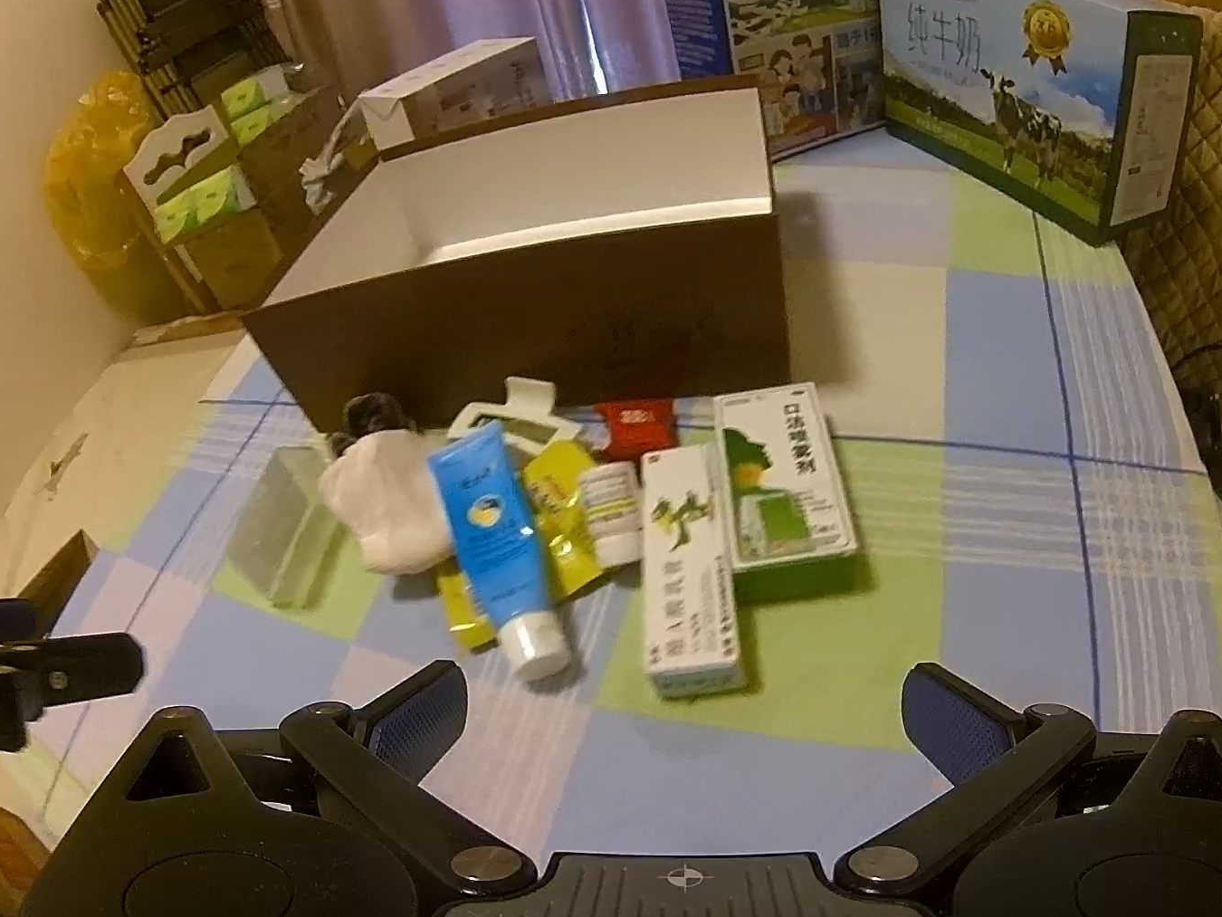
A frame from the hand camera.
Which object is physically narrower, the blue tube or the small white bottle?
The small white bottle.

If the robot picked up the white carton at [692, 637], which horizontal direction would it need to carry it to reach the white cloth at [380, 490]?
Left.

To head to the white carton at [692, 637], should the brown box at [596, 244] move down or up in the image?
Down.

